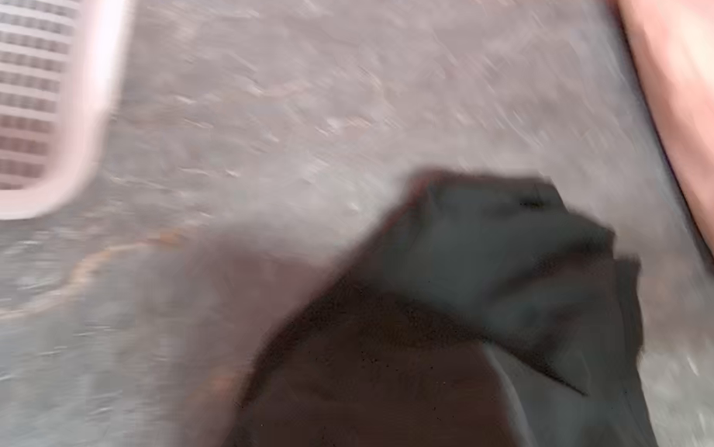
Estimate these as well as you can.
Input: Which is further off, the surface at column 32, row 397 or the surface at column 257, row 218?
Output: surface at column 257, row 218
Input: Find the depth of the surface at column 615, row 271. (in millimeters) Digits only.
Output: 456
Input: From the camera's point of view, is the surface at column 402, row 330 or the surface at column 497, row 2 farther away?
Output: surface at column 497, row 2
